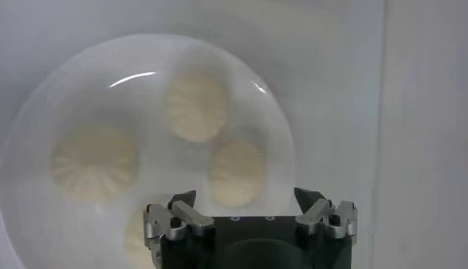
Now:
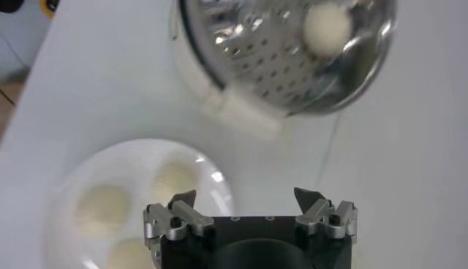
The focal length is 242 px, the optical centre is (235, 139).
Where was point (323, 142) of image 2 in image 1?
[378, 25]
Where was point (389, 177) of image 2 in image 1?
out of view
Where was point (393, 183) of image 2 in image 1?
out of view
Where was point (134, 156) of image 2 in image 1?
[125, 70]
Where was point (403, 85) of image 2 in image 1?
out of view
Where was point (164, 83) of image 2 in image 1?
out of view
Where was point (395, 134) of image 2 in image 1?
out of view
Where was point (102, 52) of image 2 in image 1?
out of view
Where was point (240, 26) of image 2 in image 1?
out of view
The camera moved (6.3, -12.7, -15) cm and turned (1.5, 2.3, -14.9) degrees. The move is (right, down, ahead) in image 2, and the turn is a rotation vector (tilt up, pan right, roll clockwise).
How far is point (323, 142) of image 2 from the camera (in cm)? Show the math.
Match in image 1: (378, 25)
Lens distortion: small
Corrected for the turn = (378, 25) rotated by (-1.5, -2.3, 14.9) degrees = (387, 73)
Parallax in y = 73 − 142 = -69 px
Pixels from centre = 73 − 139 = -66 px
Depth = (focal length × move down − pixels from centre × move ahead) ÷ parallax = (242 × (-12.7) − (-66) × (-15)) ÷ (-69) = (-3073.4 − 990) ÷ (-69) = -4063.4 ÷ (-69) = 58.9 cm
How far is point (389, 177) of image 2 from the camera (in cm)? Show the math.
Match in image 1: out of view, so can't triangulate
Depth ≈ 59.0 cm
